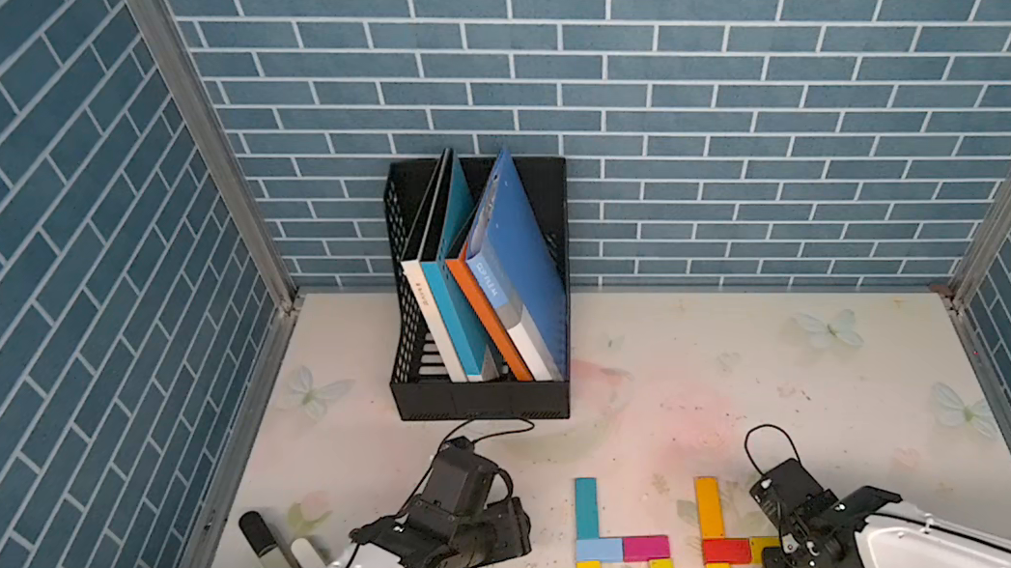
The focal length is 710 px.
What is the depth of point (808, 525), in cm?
68.9
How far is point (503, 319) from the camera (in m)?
0.92
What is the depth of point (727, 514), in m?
0.97
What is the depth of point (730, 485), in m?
0.99
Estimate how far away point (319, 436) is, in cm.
106.2
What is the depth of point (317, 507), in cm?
97.5
